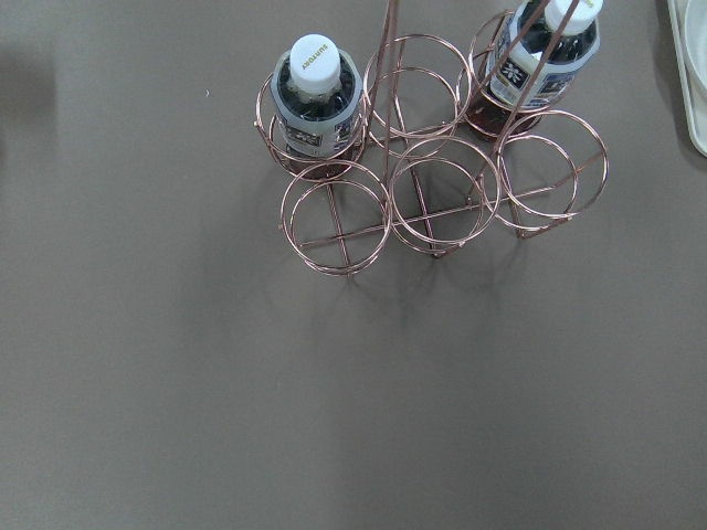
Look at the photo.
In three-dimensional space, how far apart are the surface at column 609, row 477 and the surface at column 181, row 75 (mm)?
573 mm
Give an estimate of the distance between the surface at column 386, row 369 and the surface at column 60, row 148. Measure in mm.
391 mm
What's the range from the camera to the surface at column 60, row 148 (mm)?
513 mm
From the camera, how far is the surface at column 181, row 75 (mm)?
521 mm
